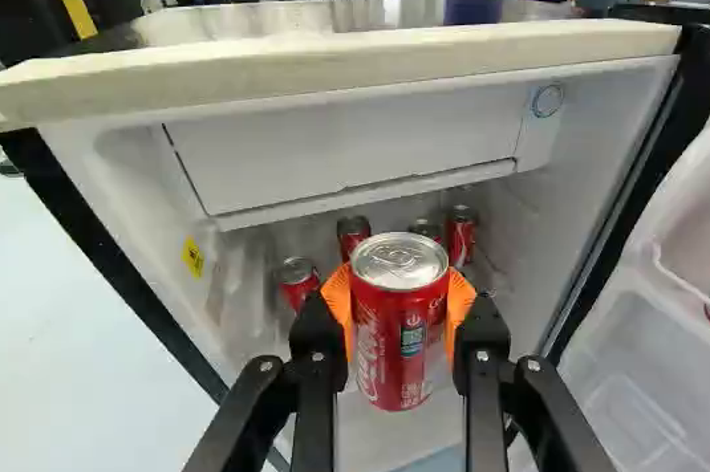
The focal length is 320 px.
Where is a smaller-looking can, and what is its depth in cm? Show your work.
Pixel: (299, 280)
Endpoints: (283, 295), (311, 261)
Apparent size = √((311 - 283)² + (295 - 261)²) = 44 px
True size ≈ 5.9 cm
Depth = focal length · true size / apparent size = 320 · 5.9 / 44 = 42.9 cm
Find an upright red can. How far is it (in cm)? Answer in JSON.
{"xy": [402, 340], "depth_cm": 17.6}
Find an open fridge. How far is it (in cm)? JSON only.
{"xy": [331, 55], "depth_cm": 17.2}
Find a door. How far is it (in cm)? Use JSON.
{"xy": [642, 359], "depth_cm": 29.3}
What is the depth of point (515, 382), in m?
0.12
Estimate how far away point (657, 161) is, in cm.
28.3
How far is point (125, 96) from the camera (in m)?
0.15
